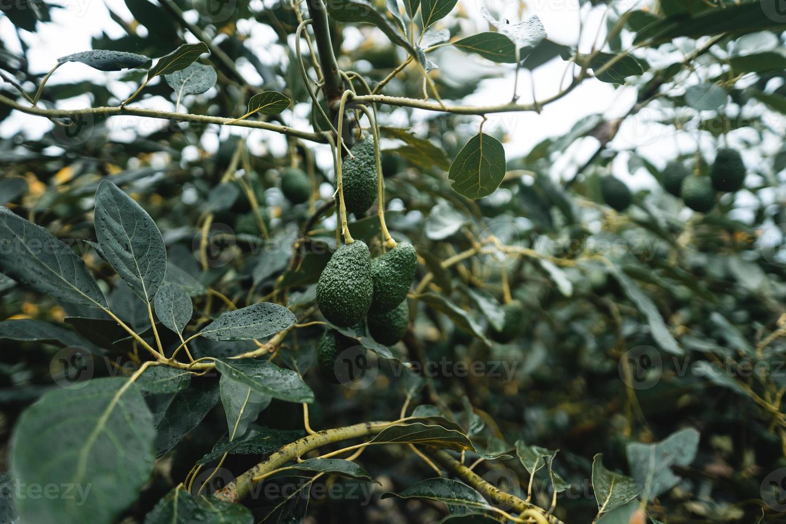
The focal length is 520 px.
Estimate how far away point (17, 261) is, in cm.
48.9
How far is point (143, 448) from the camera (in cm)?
38.2
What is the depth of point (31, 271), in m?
0.50
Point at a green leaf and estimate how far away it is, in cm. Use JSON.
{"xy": [130, 241], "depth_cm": 54.7}
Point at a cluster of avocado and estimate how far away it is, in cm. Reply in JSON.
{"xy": [364, 272], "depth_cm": 54.6}
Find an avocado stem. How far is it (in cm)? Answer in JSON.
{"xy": [338, 172], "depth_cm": 54.8}
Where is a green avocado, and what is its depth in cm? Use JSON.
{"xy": [346, 285], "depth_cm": 52.9}
